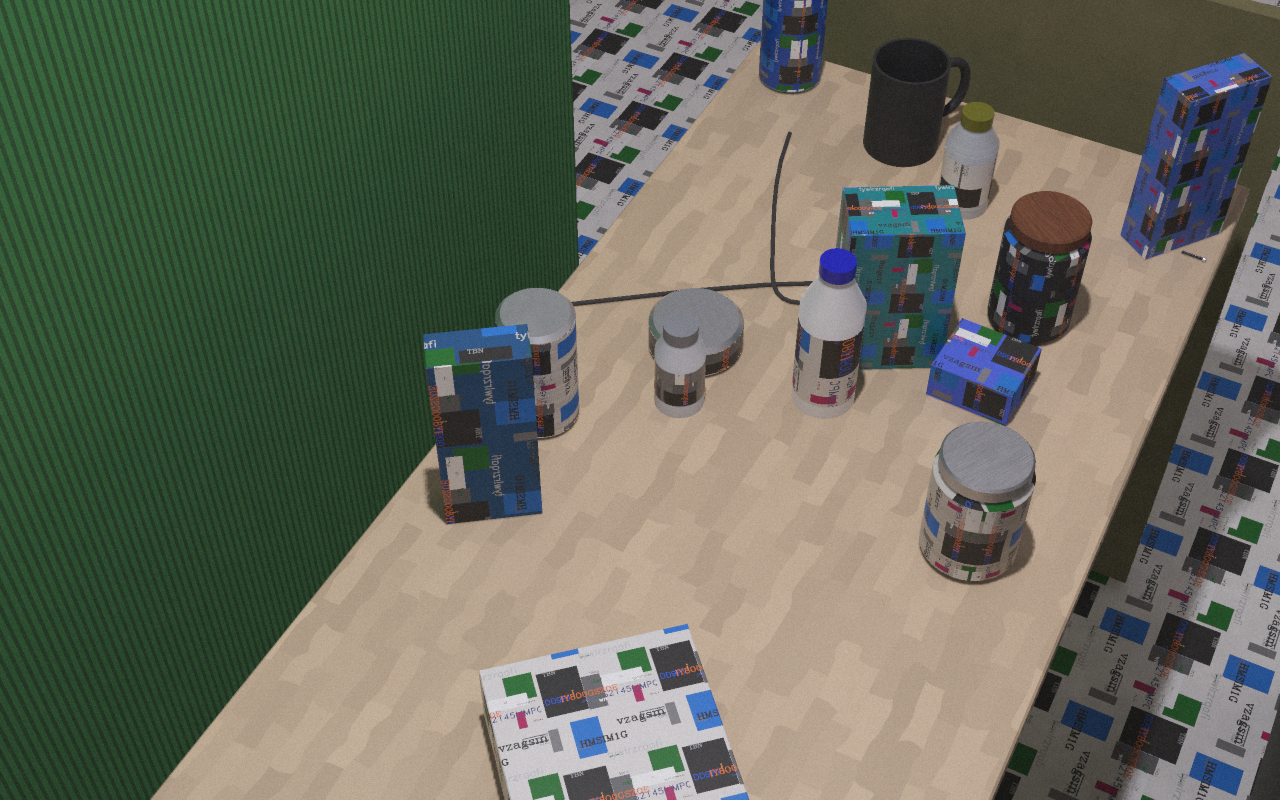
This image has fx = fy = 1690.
gripper opening for the bottle near (829, 338) ... 0.05 meters
the jar near (977, 501) grasp width ... 0.08 meters
camera range to the bottle near (829, 338) ... 1.39 meters
longest extent of the jar near (977, 501) ... 0.13 meters
